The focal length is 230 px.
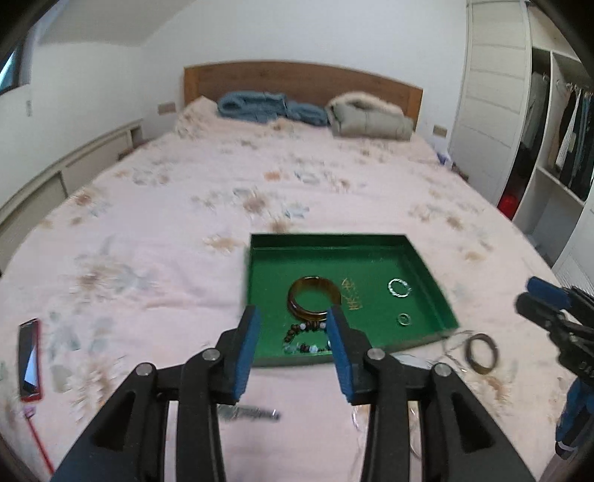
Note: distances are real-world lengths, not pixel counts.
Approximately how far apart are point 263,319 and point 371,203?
431 mm

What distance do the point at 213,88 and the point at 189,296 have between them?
1659 mm

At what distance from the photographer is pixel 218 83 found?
1.326 meters

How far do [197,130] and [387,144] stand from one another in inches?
42.44

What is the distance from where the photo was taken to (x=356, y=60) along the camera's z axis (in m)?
1.293

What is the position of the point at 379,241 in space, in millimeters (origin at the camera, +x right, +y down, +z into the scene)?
(159, 0, 423)

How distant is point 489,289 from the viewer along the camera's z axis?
356 millimetres

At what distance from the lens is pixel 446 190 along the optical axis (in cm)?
79.1

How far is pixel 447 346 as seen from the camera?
10.33 inches

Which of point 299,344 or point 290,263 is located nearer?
point 299,344

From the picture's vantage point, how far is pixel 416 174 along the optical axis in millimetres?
881

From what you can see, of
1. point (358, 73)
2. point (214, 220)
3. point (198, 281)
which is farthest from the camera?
point (358, 73)

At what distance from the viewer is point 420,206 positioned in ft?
2.009

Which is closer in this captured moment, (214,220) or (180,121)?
(214,220)

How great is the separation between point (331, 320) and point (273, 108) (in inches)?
54.84

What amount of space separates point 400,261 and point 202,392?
416 millimetres

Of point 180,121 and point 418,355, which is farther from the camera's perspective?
point 180,121

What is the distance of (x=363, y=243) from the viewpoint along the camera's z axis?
421mm

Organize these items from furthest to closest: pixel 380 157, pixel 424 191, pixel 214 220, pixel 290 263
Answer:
pixel 380 157, pixel 424 191, pixel 214 220, pixel 290 263

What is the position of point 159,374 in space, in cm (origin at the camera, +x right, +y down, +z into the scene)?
(-5.1, 4.9, 6.4)

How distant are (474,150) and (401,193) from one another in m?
1.529

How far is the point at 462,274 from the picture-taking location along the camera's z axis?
39.1 cm

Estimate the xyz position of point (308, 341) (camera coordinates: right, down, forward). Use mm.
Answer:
(14, 126, 270)
